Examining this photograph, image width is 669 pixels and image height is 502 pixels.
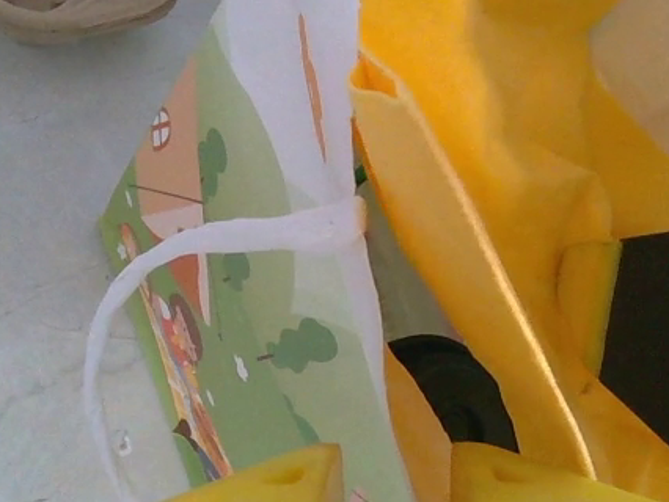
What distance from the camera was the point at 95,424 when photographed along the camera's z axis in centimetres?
29.7

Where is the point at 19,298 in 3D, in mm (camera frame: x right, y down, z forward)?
(-145, 22, 299)

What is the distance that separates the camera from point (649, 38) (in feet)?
0.59

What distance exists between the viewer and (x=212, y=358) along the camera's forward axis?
0.23 metres

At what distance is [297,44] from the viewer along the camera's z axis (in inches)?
4.65

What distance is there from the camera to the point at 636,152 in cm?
19.5

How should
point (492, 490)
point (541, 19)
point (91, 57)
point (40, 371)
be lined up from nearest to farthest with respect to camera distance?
point (492, 490) < point (541, 19) < point (40, 371) < point (91, 57)

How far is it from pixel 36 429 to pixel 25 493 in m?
0.03

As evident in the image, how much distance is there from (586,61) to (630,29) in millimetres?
18

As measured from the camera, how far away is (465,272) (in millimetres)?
90

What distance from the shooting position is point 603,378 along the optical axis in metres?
0.15

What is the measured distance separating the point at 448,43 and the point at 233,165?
6.8cm

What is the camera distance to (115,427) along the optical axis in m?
0.30

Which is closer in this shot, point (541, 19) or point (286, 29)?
point (286, 29)

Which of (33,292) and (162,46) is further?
(162,46)

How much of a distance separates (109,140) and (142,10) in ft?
0.23

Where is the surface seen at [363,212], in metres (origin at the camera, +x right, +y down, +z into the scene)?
(0.004, -0.006, 0.089)

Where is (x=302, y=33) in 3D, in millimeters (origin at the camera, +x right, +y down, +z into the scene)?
(-6, -39, 111)

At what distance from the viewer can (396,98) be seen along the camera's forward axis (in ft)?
0.29

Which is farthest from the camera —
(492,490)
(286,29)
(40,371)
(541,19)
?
(40,371)

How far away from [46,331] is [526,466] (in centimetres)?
27.3

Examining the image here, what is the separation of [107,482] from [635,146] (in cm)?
26.8

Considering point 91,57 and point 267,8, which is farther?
point 91,57
